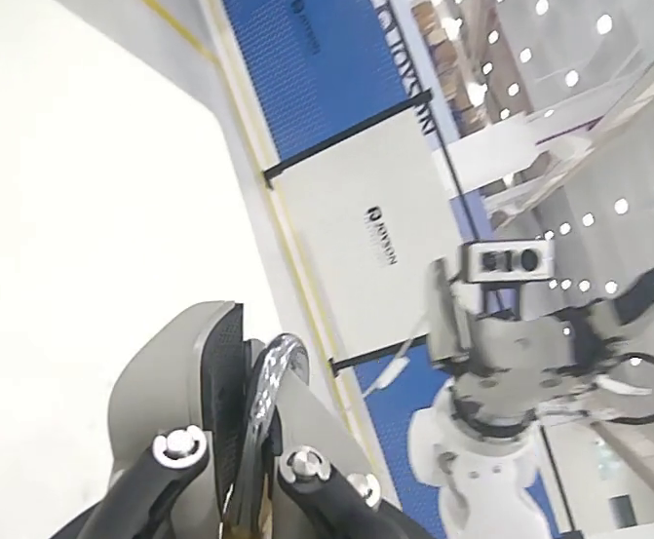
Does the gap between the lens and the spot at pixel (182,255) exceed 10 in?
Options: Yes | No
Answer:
Yes
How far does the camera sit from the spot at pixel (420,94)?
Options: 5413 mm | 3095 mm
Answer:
3095 mm
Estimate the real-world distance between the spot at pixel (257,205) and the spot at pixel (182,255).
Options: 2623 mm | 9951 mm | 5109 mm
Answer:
2623 mm
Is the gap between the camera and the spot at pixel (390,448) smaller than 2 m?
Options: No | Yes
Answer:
No
